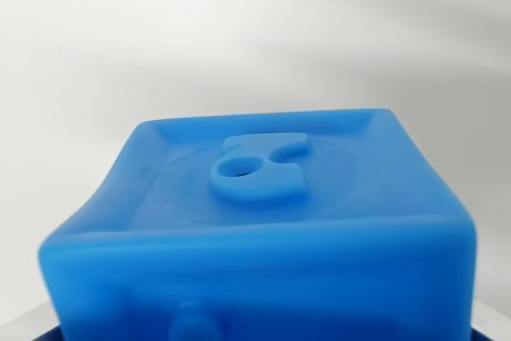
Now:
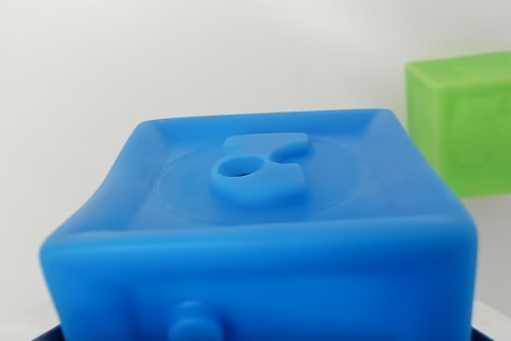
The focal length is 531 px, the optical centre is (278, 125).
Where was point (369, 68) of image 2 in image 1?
out of view
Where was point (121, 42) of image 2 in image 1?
out of view
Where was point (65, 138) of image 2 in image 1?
out of view
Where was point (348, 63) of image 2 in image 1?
out of view
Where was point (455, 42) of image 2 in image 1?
out of view
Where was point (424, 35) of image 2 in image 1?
out of view
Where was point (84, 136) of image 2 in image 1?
out of view
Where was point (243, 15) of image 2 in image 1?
out of view
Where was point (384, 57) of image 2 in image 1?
out of view
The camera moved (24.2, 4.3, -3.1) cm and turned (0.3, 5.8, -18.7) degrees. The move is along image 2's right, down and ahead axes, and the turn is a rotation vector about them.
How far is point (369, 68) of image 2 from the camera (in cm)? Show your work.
In image 1: out of view, so can't triangulate
Estimated depth ≈ 27.0 cm
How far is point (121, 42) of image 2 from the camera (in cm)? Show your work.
In image 1: out of view, so can't triangulate
Estimated depth ≈ 26.5 cm
